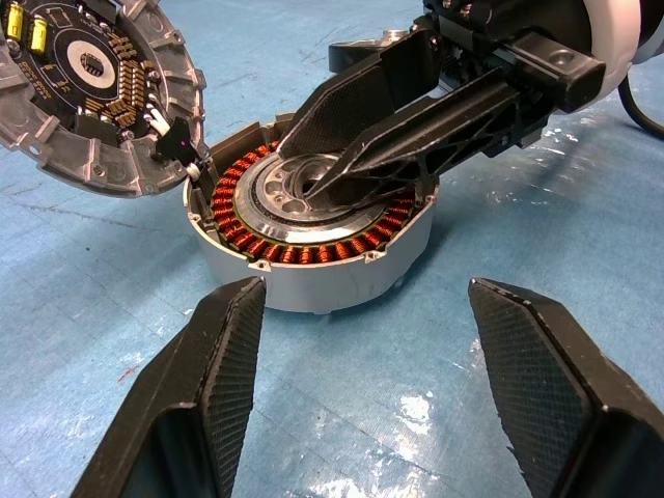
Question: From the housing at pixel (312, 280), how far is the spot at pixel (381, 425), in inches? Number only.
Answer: 1.9

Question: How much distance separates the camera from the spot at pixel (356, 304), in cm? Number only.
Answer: 14.0

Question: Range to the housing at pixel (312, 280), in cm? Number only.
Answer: 12.6

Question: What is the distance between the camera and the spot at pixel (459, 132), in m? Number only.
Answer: 0.126

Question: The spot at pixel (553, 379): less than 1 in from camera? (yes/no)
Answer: No

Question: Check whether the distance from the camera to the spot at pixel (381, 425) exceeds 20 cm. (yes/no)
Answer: No

